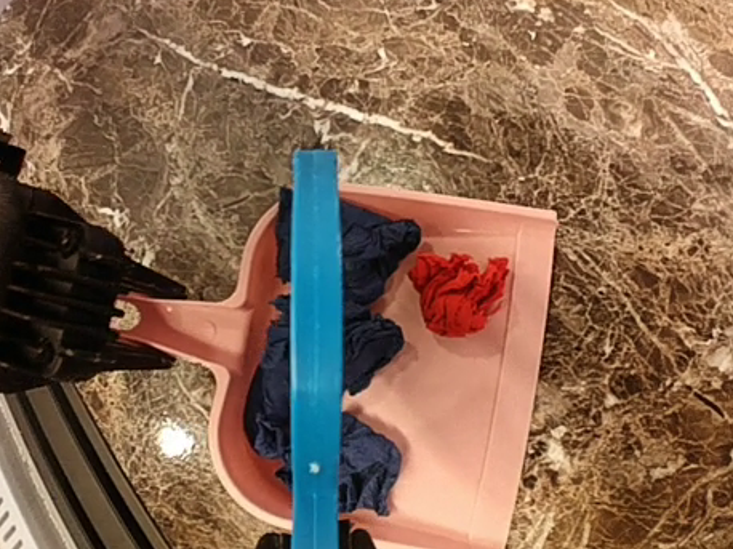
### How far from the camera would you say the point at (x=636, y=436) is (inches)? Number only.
7.7

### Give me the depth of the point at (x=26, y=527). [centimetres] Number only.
26.6

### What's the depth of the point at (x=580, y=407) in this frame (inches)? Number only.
8.2

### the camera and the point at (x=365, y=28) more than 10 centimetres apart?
yep

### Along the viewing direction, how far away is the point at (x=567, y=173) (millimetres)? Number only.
235

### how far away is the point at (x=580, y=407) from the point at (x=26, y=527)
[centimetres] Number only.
31.5

